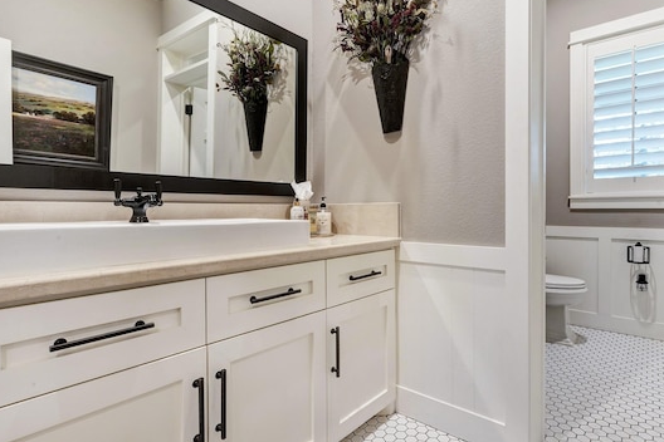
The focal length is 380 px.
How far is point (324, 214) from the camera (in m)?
1.82
